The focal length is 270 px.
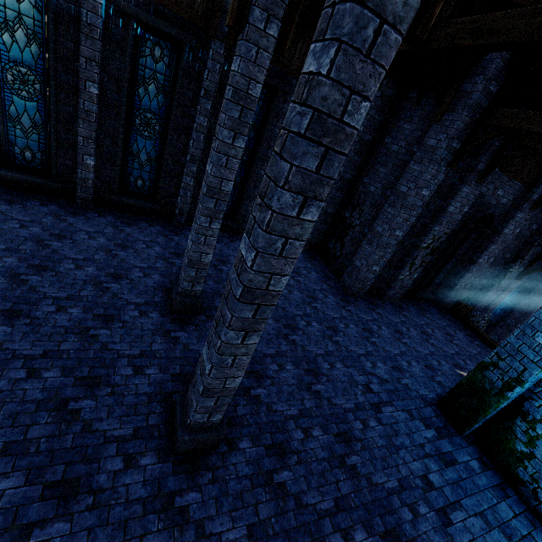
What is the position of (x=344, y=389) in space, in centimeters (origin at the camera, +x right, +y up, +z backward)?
(174, -280, -643)

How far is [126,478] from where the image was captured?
12.0 feet

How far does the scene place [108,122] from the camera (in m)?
8.04

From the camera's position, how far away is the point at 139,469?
3771 mm

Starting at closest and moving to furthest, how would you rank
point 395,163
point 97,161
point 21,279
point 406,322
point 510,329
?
point 21,279, point 97,161, point 395,163, point 406,322, point 510,329

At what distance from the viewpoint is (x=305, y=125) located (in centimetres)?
204

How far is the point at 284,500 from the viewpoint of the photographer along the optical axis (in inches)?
161

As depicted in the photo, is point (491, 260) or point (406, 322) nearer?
point (406, 322)

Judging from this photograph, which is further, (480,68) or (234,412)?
(480,68)

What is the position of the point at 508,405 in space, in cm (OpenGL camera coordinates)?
(529, -299, -603)

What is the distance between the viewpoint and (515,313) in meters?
17.8

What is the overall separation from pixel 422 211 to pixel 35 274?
1127cm

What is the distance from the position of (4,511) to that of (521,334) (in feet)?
29.0

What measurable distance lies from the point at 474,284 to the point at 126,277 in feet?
50.3

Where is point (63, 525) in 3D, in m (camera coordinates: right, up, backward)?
(-2.37, -2.91, -3.10)

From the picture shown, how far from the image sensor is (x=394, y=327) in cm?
984

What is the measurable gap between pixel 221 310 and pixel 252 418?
2901 millimetres

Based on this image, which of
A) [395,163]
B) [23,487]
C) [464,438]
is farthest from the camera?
[395,163]

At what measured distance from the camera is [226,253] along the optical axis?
9.84 meters

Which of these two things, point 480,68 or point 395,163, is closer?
point 480,68

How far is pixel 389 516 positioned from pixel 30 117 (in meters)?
12.5

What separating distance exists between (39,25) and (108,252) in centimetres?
578

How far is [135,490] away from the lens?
3572mm
